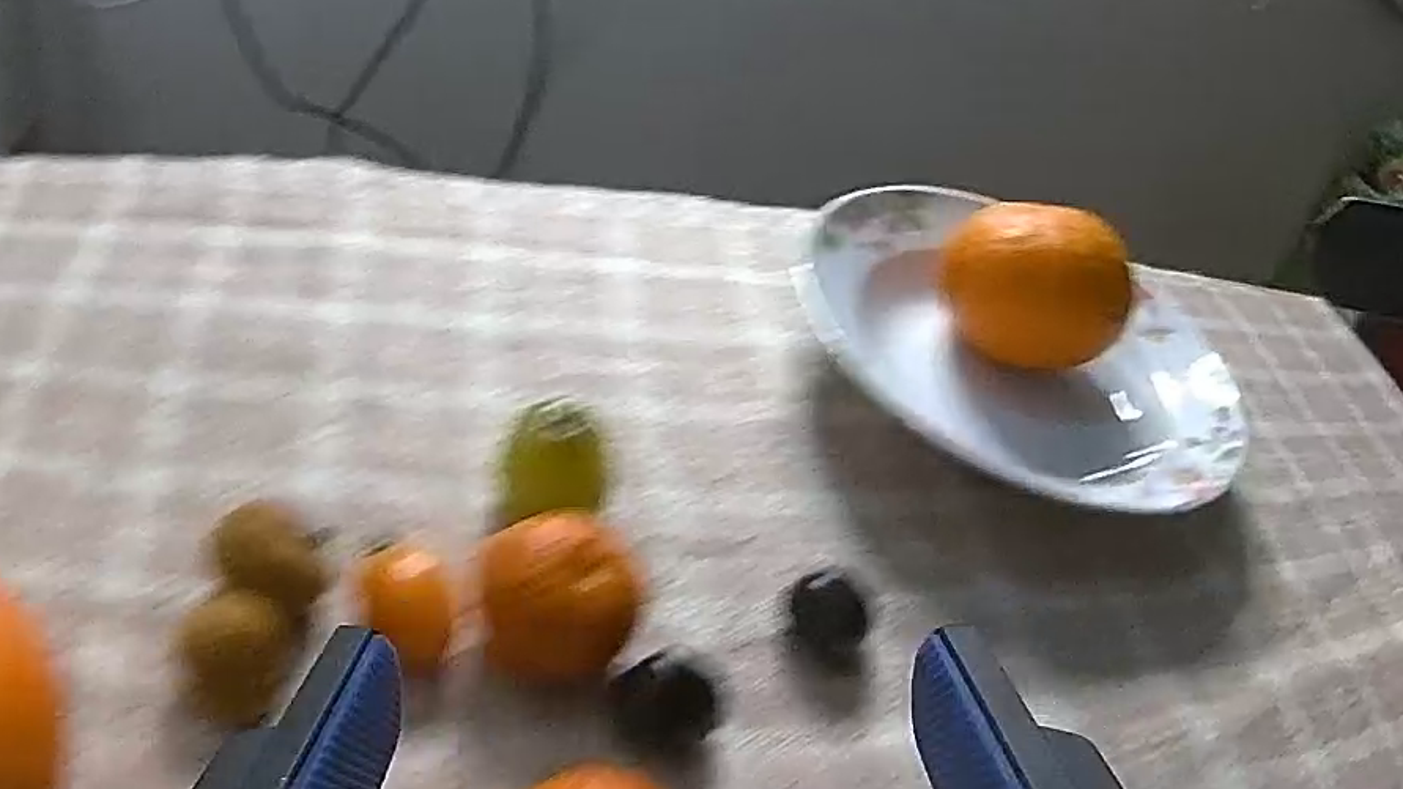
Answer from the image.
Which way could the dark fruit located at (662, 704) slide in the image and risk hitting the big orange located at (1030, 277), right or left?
right
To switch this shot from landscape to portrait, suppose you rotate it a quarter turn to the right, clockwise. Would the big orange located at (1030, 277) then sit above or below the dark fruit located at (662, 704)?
below
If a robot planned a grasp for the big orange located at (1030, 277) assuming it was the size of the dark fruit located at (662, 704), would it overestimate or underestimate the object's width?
underestimate
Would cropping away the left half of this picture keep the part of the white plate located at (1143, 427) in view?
yes
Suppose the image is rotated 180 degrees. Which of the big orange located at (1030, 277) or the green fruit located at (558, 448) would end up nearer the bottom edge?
the big orange
